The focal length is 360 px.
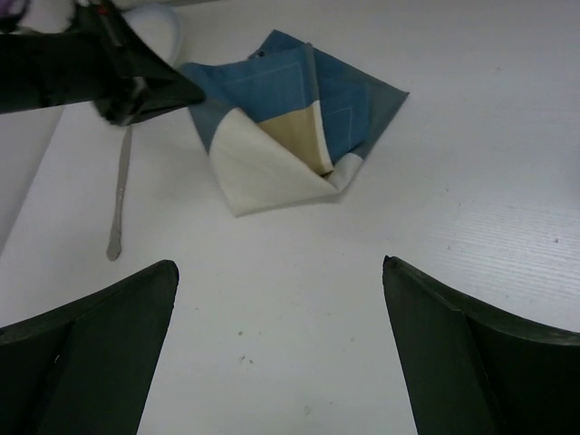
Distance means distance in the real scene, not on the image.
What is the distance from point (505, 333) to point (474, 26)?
437mm

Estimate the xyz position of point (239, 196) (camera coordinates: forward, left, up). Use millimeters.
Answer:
(431, 63, 29)

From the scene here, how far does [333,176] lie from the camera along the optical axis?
1.325 feet

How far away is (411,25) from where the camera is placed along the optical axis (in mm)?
430

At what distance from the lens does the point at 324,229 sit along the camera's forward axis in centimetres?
40.0

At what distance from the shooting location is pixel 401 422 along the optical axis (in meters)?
0.32

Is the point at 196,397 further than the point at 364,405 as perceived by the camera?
Yes

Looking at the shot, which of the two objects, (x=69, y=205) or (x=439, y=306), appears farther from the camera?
(x=69, y=205)

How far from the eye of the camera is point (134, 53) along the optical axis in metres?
0.33

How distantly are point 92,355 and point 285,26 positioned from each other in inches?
20.93

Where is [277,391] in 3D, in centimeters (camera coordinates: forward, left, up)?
(37.1, 1.5, -17.9)

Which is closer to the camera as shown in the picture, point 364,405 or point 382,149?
point 364,405

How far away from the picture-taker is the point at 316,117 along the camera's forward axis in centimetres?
40.4

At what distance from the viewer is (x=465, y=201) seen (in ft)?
1.15

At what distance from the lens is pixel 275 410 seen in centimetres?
36.6

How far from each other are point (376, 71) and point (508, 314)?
402 mm

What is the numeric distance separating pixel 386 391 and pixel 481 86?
0.32 meters

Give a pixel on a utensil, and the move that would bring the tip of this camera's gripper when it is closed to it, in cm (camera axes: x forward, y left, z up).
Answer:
(117, 204), offset (40.2, 26.4, 4.4)
